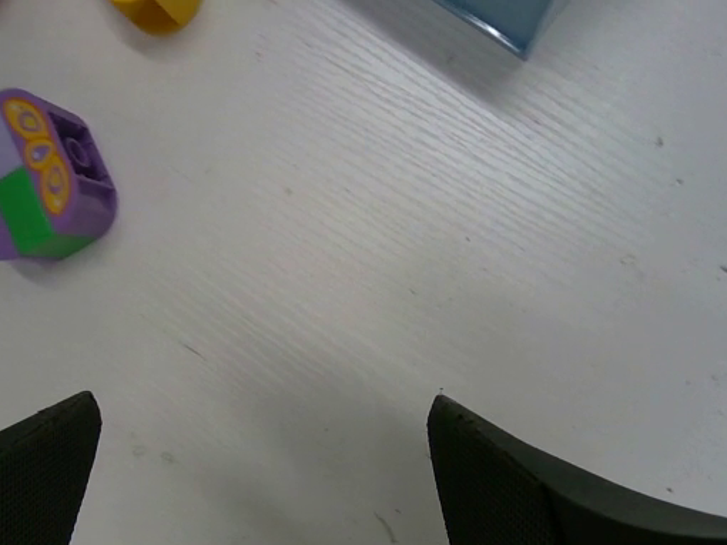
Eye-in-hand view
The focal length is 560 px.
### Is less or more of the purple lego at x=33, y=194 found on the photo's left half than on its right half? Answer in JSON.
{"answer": "more"}

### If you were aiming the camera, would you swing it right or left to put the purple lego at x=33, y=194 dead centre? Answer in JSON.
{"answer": "left"}

